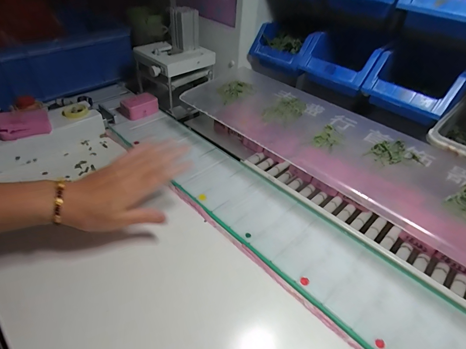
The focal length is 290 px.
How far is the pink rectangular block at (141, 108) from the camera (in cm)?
62.8
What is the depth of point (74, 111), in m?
0.54
